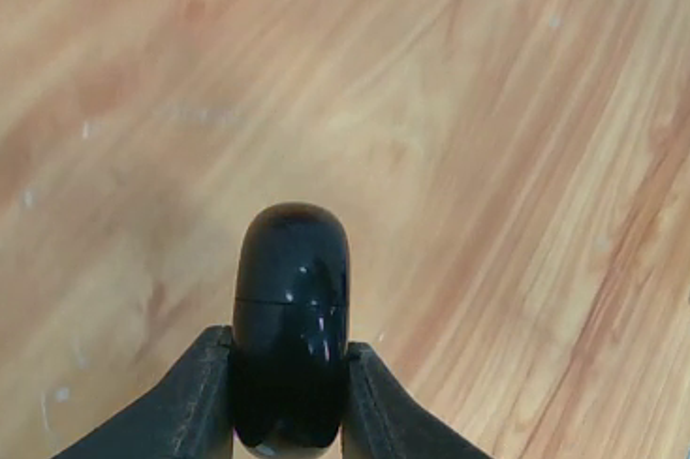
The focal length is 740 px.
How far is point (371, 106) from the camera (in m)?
0.277
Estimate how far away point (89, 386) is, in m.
0.214
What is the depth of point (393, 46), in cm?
28.8
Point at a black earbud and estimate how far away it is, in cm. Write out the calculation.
Location: (288, 379)
Opposite edges: (234, 331), (347, 334)
Apparent size = √((347 − 234)² + (334 − 331)²) = 113 px
Actual size ≈ 1.9 cm
Depth = focal length × actual size ÷ apparent size = 740 × 1.9 ÷ 113 = 12.4 cm
